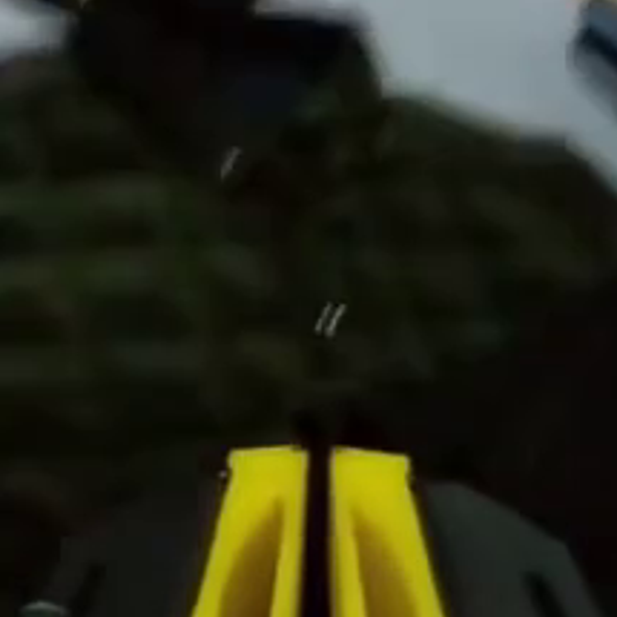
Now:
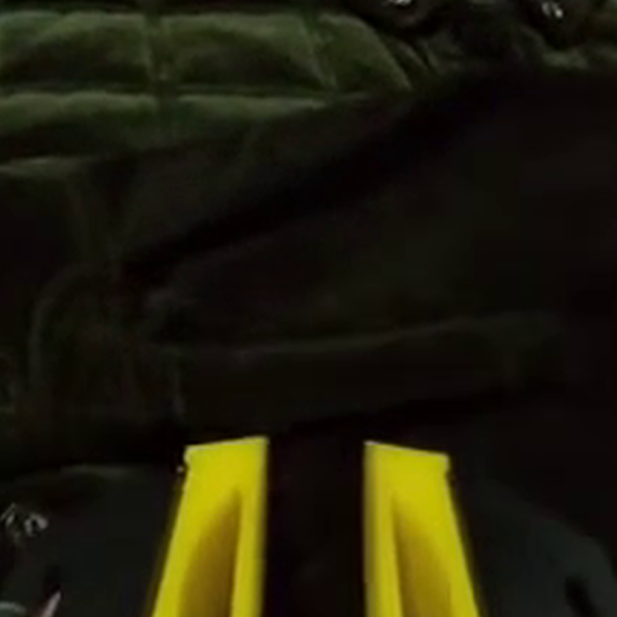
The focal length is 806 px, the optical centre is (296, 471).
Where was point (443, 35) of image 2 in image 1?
[256, 194]
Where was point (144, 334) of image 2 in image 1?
[76, 447]
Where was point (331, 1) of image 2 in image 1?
[176, 164]
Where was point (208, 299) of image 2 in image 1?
[113, 420]
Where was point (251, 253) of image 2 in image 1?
[136, 386]
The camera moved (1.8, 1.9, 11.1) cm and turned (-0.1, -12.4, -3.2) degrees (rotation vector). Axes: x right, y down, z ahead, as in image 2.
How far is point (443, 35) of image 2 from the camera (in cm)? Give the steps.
Same point in image 1: (256, 194)
Lens distortion: too large to triangulate
Depth by eye ≈ 25.3 cm
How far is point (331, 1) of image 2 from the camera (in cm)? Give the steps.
Same point in image 1: (176, 164)
Lens distortion: too large to triangulate
Depth by eye ≈ 24.9 cm
